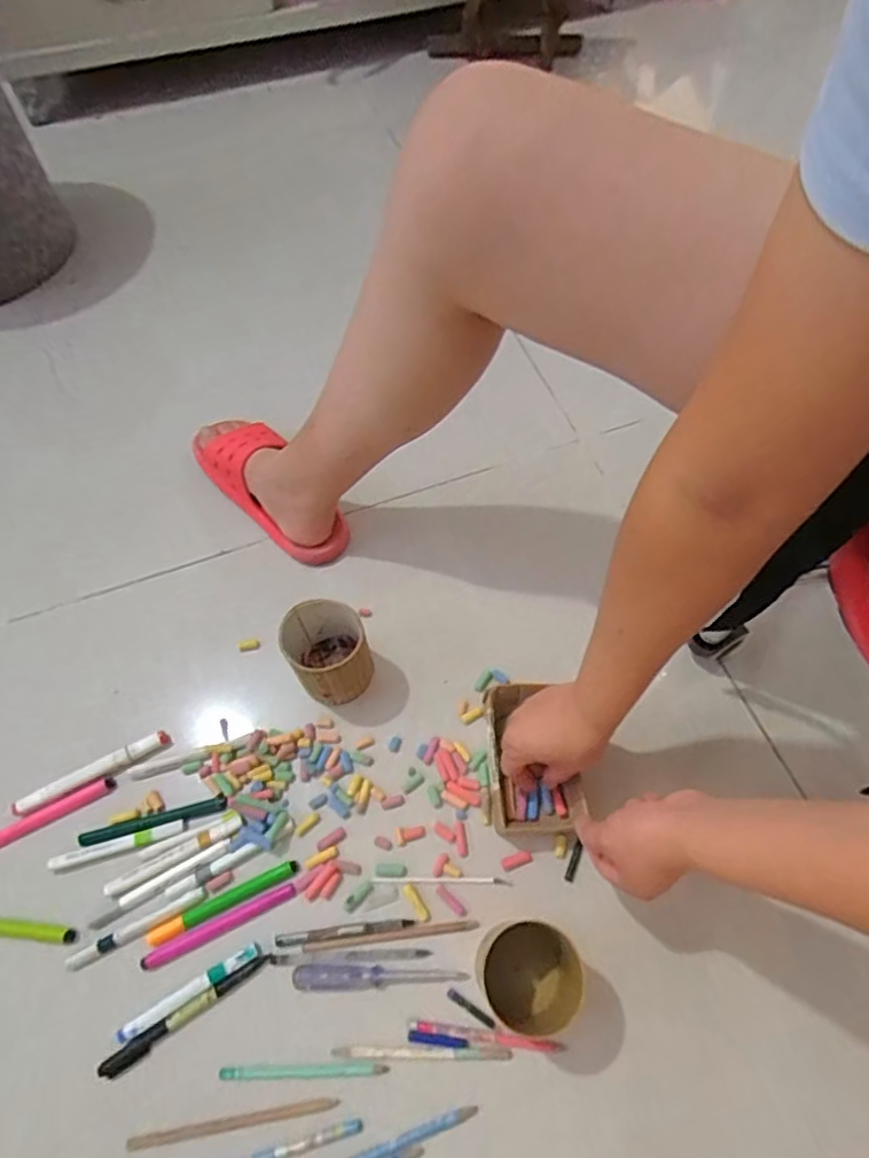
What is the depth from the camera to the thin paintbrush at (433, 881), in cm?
60.3
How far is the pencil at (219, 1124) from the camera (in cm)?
51.6
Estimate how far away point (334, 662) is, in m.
0.613
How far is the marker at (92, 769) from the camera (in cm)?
64.4
